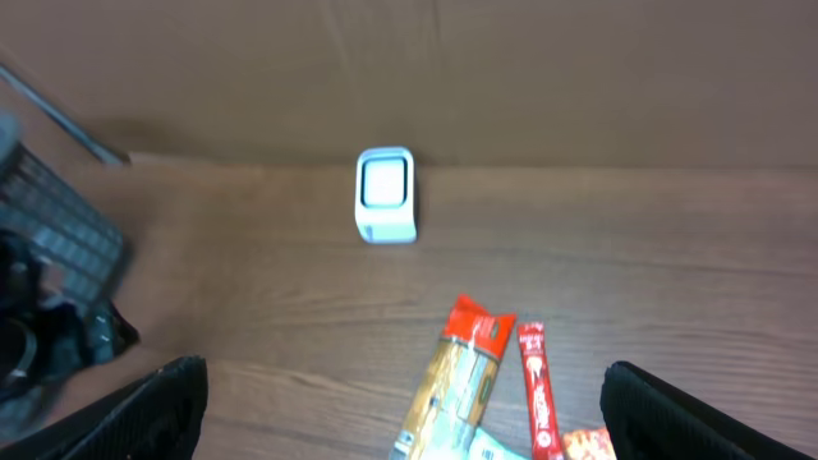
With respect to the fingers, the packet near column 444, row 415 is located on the right.
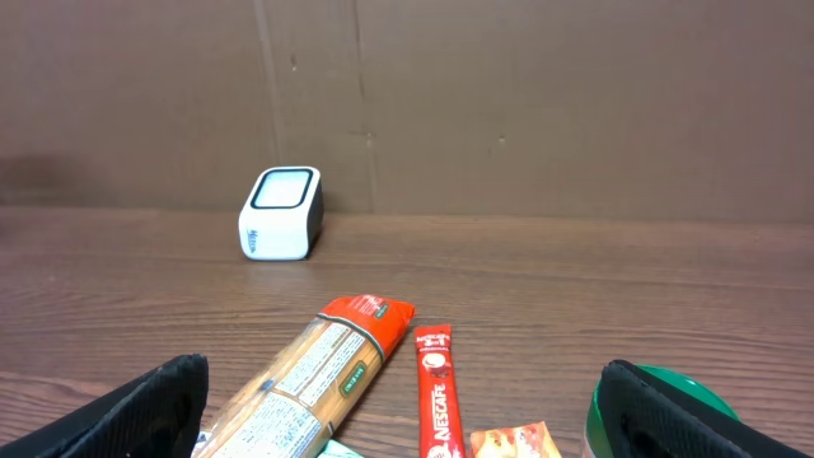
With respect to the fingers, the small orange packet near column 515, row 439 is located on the right.
